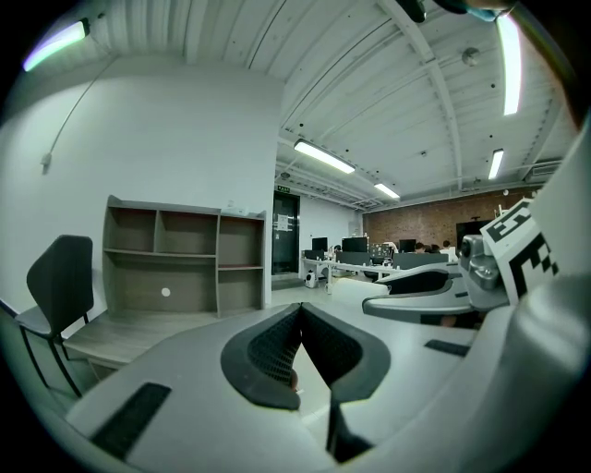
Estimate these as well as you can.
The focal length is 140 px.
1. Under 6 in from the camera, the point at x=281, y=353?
Yep.
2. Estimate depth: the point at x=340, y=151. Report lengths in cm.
234 cm.
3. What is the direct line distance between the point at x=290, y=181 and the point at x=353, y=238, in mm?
2226 mm.
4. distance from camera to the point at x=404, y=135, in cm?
166 cm.
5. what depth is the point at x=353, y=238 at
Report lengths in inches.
105 in.
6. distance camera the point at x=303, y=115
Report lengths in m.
1.61 m.
